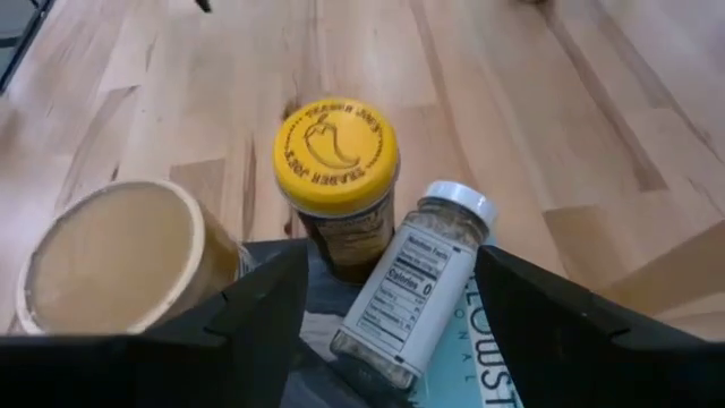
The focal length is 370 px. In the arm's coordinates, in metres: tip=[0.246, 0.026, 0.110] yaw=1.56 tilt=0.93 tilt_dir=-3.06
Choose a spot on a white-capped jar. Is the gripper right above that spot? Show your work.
White-capped jar: pixel (414, 285)
Going straight down, the gripper lands at: (400, 325)
Error right in the picture ≈ 0.008 m
Error up in the picture ≈ 0.018 m
Picture right, in the arm's axes = (cos(yaw), sin(yaw)) = (cos(1.56), sin(1.56)) = (0.011, 1.000)
Picture up, in the arm's axes = (-sin(yaw), cos(yaw)) = (-1.000, 0.011)
Move = error right × picture right + error up × picture up = 0.008 × (0.011, 1.000) + 0.018 × (-1.000, 0.011) = (-0.018, 0.008) m
New position = tip + move = (0.246, 0.026) + (-0.018, 0.008) = (0.228, 0.034) m
Length of the move = √((-0.018)² + 0.008²) = 0.01970 m
Lined up (within 0.02 m)? 0.01970 < 0.02, so yes
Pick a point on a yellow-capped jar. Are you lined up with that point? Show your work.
Yellow-capped jar: pixel (337, 149)
Going straight down, the gripper lands at: (400, 325)
Error right in the picture ≈ -0.020 m
Error up in the picture ≈ 0.048 m
Picture right, in the arm's axes = (cos(yaw), sin(yaw)) = (cos(1.56), sin(1.56)) = (0.011, 1.000)
Picture up, in the arm's axes = (-sin(yaw), cos(yaw)) = (-1.000, 0.011)
Move = error right × picture right + error up × picture up = -0.020 × (0.011, 1.000) + 0.048 × (-1.000, 0.011) = (-0.048, -0.019) m
New position = tip + move = (0.246, 0.026) + (-0.048, -0.019) = (0.198, 0.007) m
Length of the move = √((-0.048)² + (-0.019)²) = 0.052 m
Lined up (within 0.02 m)? 0.052 ≥ 0.02, so no
